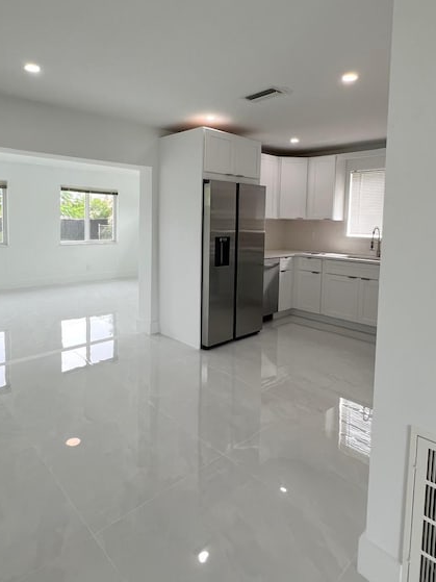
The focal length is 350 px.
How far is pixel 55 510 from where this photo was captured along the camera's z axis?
1.92m

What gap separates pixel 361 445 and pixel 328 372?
45.8 inches

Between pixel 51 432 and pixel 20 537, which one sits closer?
pixel 20 537

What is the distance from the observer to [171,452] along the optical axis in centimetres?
240

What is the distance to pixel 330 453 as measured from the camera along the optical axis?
248 centimetres

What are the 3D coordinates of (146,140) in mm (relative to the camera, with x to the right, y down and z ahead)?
(-886, -1871, 4087)

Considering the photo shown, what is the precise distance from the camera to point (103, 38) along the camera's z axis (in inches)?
79.1

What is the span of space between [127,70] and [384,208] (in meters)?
2.23

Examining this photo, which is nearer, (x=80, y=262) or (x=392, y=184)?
(x=392, y=184)

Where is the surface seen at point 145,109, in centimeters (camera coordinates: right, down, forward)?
(-77, -192, 345)

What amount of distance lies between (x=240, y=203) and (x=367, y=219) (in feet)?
7.07

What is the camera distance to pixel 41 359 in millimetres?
3800

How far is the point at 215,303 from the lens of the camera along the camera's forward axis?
407 centimetres

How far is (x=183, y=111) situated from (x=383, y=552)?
3.67 m

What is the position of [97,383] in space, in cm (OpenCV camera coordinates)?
(-110, 80, 330)

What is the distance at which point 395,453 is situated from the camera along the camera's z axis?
1.51m

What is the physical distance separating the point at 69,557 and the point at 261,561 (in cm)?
83

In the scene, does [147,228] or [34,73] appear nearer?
[34,73]

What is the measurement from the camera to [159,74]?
2569mm

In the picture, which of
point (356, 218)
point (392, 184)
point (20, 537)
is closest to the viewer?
point (392, 184)

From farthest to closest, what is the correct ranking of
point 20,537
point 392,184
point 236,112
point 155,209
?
1. point 155,209
2. point 236,112
3. point 20,537
4. point 392,184

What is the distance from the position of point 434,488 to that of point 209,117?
3.64 meters

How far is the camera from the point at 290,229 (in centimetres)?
616
